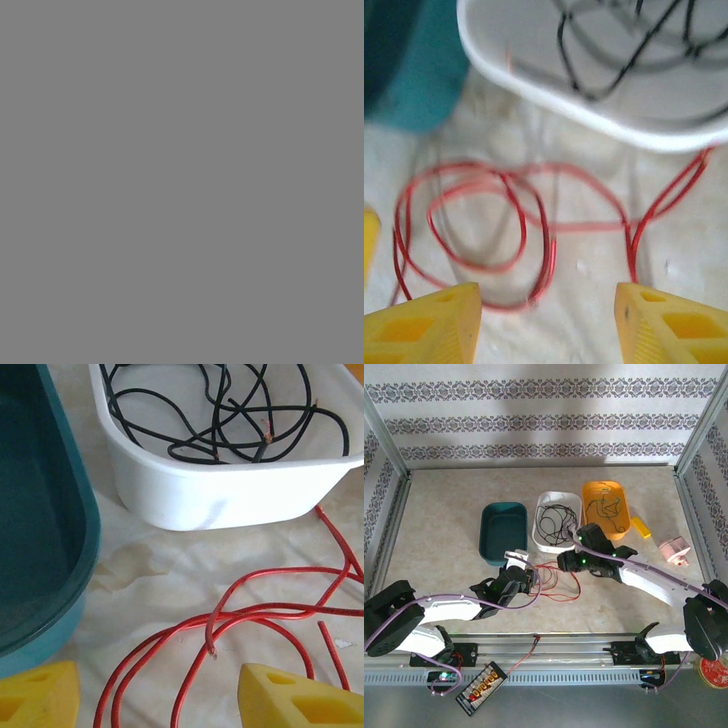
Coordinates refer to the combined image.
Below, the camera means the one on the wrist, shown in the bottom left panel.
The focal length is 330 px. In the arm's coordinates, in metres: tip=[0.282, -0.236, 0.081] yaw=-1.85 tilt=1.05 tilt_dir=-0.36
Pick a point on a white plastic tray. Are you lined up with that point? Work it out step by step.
White plastic tray: pixel (228, 491)
Where the gripper would land if it went straight down: (137, 715)
Error right in the image ≈ 0.037 m
Error up in the image ≈ 0.096 m
Image right, in the arm's axes = (cos(yaw), sin(yaw)) = (cos(-1.85), sin(-1.85)) = (-0.276, -0.961)
Image up, in the arm's axes = (-sin(yaw), cos(yaw)) = (0.961, -0.276)
Move = error right × image right + error up × image up = 0.037 × (-0.276, -0.961) + 0.096 × (0.961, -0.276) = (0.082, -0.062) m
New position = tip + move = (0.282, -0.236) + (0.082, -0.062) = (0.364, -0.298) m
Length of the move = √(0.082² + (-0.062)²) = 0.103 m
Lined up (within 0.02 m)? 0.103 ≥ 0.02, so no
